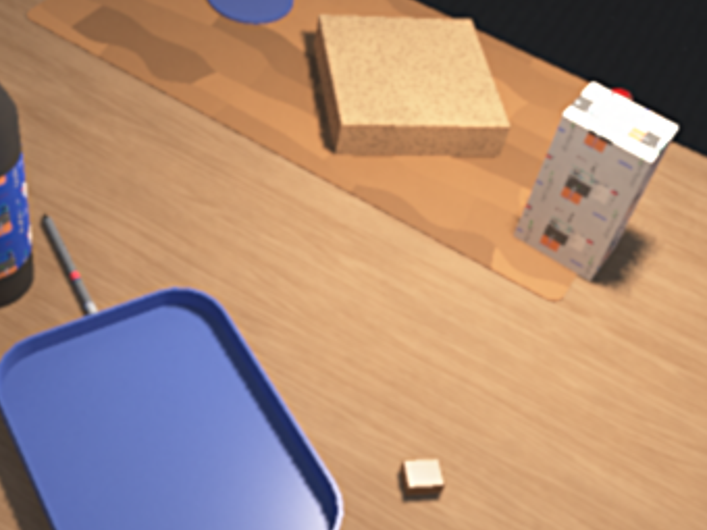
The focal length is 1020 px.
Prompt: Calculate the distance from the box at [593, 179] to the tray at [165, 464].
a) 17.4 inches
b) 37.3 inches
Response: a)

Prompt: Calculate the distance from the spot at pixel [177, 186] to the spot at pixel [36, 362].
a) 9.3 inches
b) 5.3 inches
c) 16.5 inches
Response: a)

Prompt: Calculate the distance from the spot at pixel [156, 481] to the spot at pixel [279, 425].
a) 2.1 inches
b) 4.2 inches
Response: b)

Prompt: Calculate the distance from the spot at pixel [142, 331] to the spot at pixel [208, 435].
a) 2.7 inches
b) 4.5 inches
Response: b)

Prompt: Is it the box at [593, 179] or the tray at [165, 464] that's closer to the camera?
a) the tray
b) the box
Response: a)

